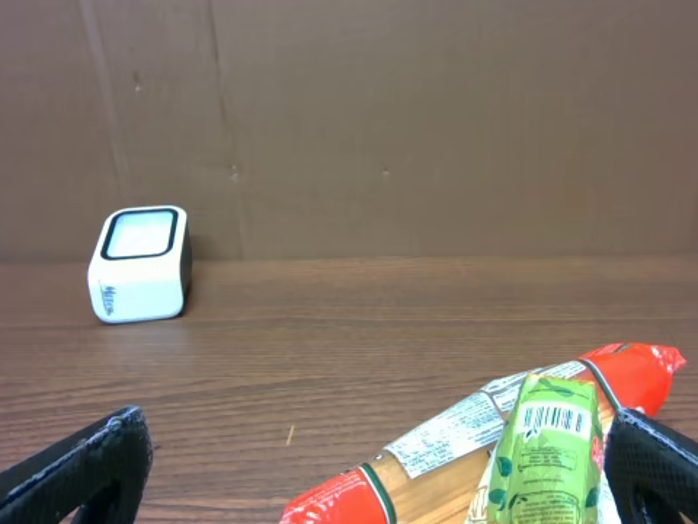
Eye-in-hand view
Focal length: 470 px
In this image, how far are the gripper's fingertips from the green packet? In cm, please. roughly 15.9cm
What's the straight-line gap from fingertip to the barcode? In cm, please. roughly 17.5cm
